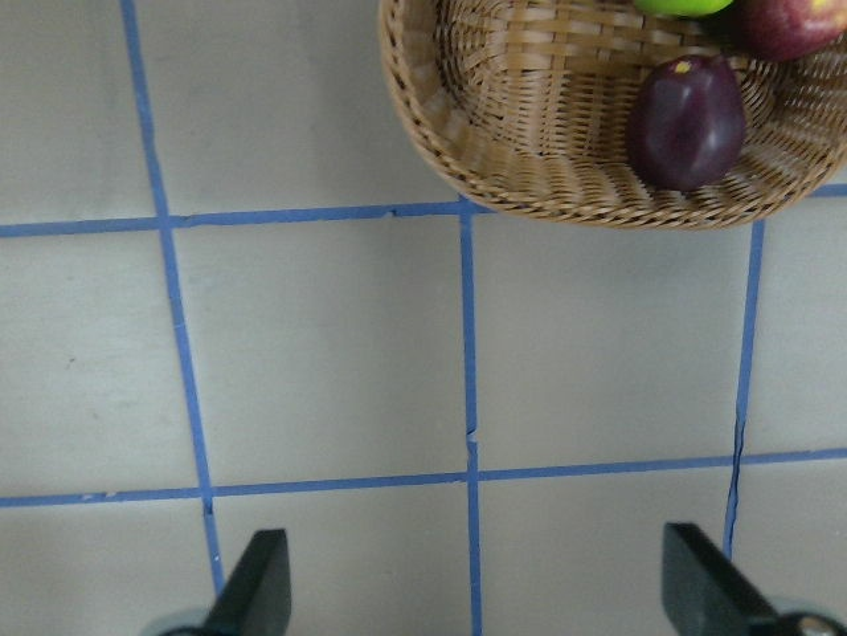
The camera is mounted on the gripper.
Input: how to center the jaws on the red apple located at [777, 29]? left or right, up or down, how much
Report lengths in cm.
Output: Jog 21.0cm to the right and 21.8cm up.
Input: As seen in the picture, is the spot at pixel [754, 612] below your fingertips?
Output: Yes.
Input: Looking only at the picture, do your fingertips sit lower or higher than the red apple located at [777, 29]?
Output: The fingertips are lower in the picture.
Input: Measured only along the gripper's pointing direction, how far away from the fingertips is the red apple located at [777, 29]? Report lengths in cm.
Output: 25.6cm.
